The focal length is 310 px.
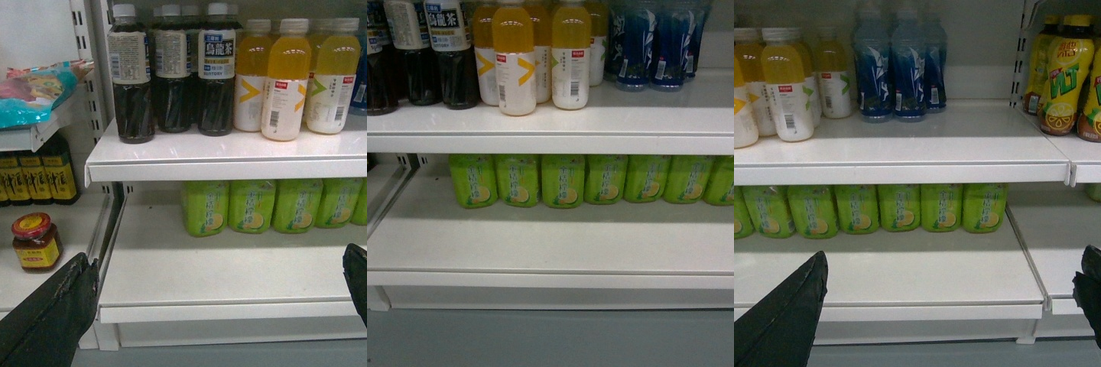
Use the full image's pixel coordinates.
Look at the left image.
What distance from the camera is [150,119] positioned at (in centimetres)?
53.2

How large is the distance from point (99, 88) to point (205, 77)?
1.160 ft

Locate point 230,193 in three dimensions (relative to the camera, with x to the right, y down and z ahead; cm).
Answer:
(10.4, 2.2, 68.5)

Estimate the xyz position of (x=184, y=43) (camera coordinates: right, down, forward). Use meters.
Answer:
(0.001, -0.233, 0.513)

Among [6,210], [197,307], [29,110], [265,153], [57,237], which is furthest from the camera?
[6,210]

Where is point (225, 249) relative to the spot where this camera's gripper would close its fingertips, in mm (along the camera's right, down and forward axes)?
(82, 122, 581)

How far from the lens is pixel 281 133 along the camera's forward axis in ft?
1.701

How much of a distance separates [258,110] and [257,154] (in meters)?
0.102

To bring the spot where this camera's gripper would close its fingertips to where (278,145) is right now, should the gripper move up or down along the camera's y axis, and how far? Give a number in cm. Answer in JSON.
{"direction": "up", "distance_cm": 8.8}

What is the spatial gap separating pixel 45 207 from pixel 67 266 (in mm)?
831

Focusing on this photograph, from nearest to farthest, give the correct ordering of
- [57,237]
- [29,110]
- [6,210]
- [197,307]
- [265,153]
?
[29,110], [265,153], [197,307], [57,237], [6,210]

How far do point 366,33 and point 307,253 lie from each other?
0.466 meters

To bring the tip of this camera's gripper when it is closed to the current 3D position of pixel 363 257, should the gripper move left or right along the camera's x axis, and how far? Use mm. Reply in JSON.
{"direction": "right", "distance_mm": 43}

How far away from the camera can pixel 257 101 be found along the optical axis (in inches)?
21.19

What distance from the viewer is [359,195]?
27.36 inches

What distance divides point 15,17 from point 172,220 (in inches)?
22.81

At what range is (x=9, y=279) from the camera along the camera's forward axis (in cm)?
62.0

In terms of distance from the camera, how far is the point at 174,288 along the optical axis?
59.7 centimetres

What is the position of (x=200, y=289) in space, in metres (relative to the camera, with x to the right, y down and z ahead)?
(0.033, 0.206, 0.592)

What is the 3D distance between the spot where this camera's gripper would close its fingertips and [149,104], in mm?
456

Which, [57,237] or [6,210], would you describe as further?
[6,210]

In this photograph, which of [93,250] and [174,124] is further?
[93,250]

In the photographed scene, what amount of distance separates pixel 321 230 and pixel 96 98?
63.5 cm

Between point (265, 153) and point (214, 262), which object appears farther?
point (214, 262)

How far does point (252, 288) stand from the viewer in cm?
59.1

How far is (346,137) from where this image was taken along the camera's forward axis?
1.784ft

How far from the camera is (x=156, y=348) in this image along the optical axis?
681 mm
